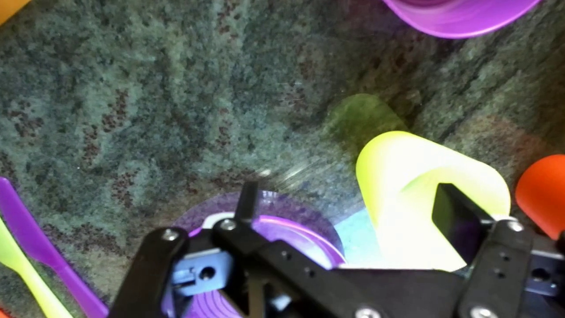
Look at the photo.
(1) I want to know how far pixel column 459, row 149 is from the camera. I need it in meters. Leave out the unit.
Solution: 0.262
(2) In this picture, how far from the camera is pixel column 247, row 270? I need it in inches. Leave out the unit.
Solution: 3.8
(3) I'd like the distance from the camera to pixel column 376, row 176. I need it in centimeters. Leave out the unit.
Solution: 20.2
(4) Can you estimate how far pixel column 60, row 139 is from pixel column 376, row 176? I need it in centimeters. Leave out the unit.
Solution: 22.1
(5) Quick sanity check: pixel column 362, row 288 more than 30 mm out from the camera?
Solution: Yes.
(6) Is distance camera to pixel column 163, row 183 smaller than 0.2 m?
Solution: No.
